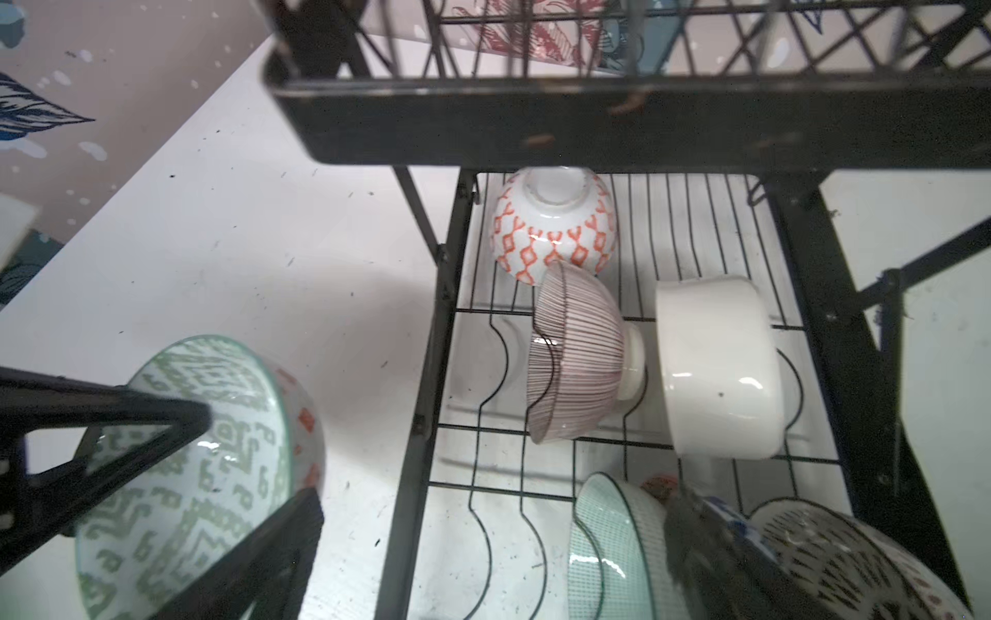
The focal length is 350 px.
Moving the pale teal patterned bowl at x=166, y=526 which way, left or right, would make it less off-centre in the picture?
Answer:
Right
Should someone behind the camera, looking the same way, grab the dish rack at x=714, y=145 with their left or right hand if they want to reach across their body?
Answer:
Left
